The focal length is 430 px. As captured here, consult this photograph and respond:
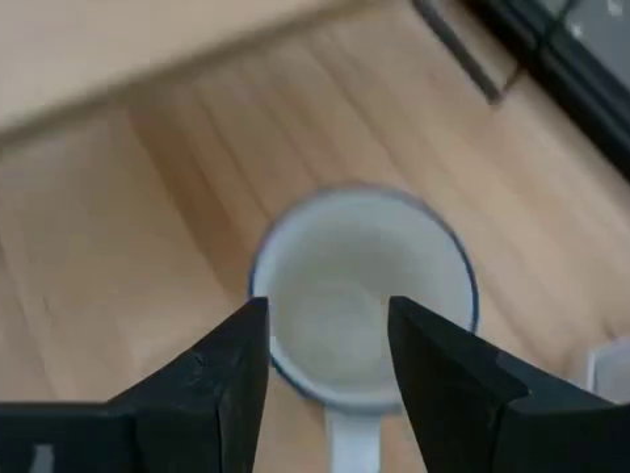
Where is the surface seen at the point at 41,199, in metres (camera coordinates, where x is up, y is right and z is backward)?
(0.026, -0.187, -0.279)

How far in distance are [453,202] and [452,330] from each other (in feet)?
0.734

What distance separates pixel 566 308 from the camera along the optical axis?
275 millimetres

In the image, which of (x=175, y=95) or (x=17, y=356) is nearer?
(x=17, y=356)

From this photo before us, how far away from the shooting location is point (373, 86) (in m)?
0.324

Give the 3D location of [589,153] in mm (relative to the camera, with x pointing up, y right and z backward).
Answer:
(60, 197, -313)

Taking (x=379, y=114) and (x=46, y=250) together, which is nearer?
(x=46, y=250)

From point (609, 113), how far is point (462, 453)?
32.0 centimetres

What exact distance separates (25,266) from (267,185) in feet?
0.542

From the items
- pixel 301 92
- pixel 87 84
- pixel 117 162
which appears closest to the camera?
pixel 87 84

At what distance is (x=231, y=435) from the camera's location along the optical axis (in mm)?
65

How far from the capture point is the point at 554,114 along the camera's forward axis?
0.322m

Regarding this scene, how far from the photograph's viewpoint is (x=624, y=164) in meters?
0.305

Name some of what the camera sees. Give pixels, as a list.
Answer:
- mug [330, 296]

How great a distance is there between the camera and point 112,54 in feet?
0.478

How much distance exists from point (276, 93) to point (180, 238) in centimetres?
13.0

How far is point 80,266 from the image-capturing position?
0.266 m

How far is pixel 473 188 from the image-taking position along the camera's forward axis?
0.982 feet
